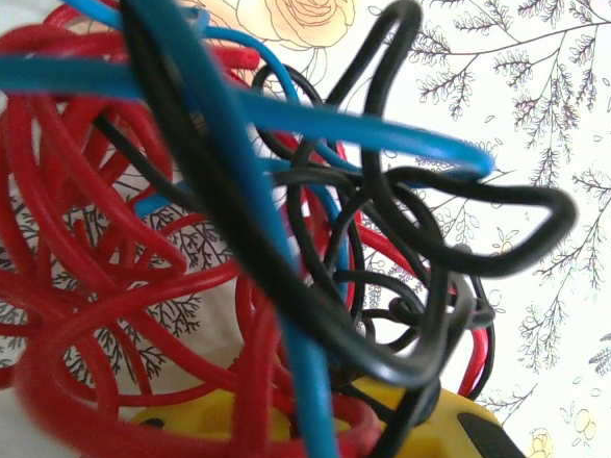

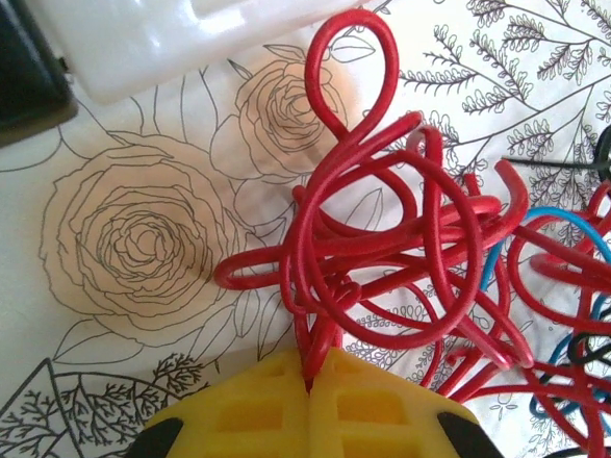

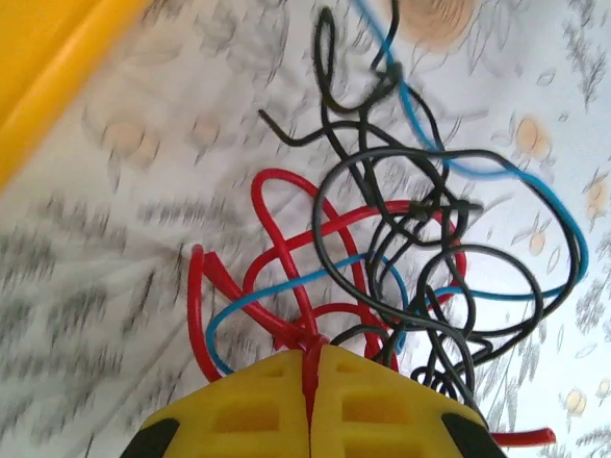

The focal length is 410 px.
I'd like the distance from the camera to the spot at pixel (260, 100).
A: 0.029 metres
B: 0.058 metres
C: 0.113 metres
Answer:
C: 0.113 metres
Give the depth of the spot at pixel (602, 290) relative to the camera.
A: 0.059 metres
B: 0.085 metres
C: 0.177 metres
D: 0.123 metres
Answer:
C: 0.177 metres
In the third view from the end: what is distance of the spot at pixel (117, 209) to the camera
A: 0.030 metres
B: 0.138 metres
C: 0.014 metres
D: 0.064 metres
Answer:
D: 0.064 metres
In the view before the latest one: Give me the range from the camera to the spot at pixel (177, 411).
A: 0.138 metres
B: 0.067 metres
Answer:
B: 0.067 metres
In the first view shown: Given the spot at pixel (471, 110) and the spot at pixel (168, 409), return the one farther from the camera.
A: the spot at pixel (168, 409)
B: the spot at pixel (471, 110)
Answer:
B: the spot at pixel (471, 110)
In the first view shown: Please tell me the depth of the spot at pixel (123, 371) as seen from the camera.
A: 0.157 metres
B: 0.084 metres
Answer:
B: 0.084 metres
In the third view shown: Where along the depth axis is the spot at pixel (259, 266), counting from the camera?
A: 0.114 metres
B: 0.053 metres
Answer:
A: 0.114 metres
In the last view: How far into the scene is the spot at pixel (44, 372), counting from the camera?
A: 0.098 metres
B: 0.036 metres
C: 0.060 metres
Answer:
A: 0.098 metres
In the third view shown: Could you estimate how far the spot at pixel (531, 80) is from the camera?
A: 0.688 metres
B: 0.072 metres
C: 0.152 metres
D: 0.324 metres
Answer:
C: 0.152 metres
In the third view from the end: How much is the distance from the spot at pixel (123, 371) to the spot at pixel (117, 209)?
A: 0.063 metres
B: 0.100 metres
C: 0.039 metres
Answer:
C: 0.039 metres
